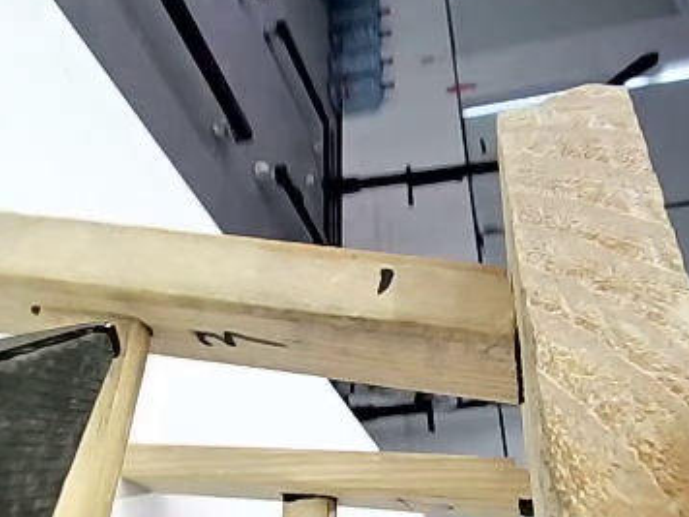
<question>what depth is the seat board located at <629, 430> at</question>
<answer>About 7.0cm.</answer>
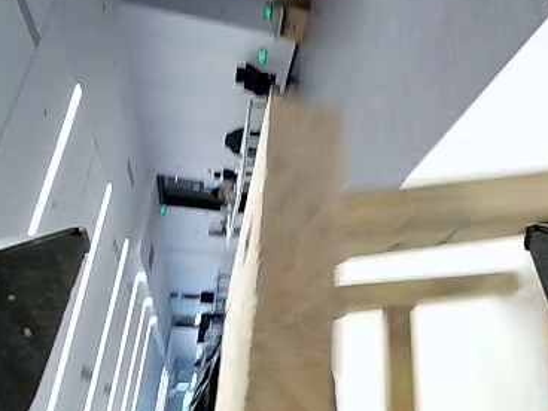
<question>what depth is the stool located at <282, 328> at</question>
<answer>About 8.0cm.</answer>
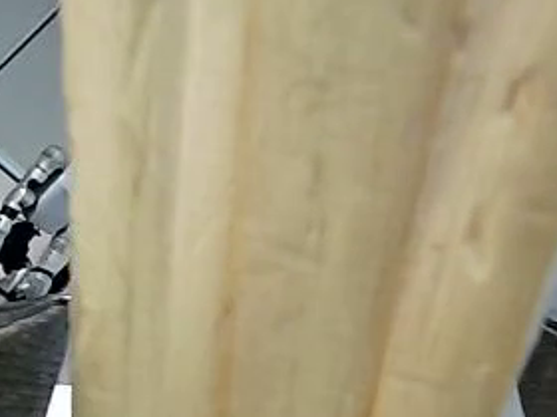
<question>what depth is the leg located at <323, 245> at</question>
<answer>About 6.0cm.</answer>
